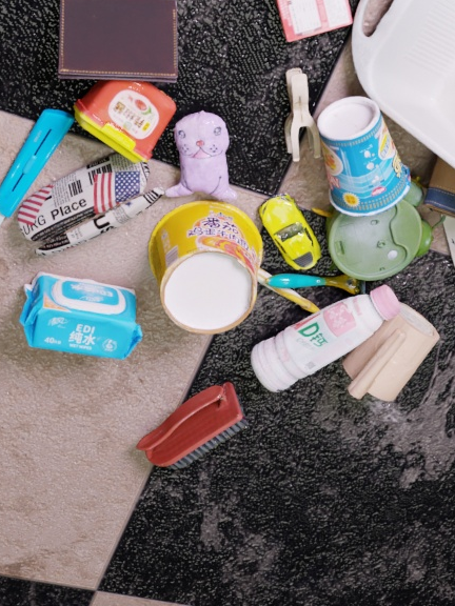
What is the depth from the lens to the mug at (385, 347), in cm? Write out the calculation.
Edges: (427, 320), (351, 396)
True span parallel to the image plane ≈ 13.7 cm
Apparent span = √((427 − 351)² + (396 − 320)²) = 107 px
Focal length ≈ 970 px
Distance = focal length × true span / apparent span = 970 × 13.7 / 107 = 124.2 cm
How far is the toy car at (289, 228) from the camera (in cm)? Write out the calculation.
Edges: (269, 198), (313, 267)
True span parallel to the image plane ≈ 9.9 cm
Apparent span = √((313 − 269)² + (267 − 198)²) = 82 px
Distance = focal length × true span / apparent span = 970 × 9.9 / 82 = 117.1 cm
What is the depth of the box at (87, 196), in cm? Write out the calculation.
Edges: (22, 233), (148, 167)
True span parallel to the image plane ≈ 16.1 cm
Apparent span = √((148 − 22)² + (233 − 167)²) = 142 px
Distance = focal length × true span / apparent span = 970 × 16.1 / 142 = 110.0 cm
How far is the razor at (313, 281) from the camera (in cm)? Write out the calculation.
Edges: (268, 278), (359, 286)
True span parallel to the image plane ≈ 11.5 cm
Apparent span = √((359 − 268)² + (286 − 278)²) = 91 px
Distance = focal length × true span / apparent span = 970 × 11.5 / 91 = 122.6 cm
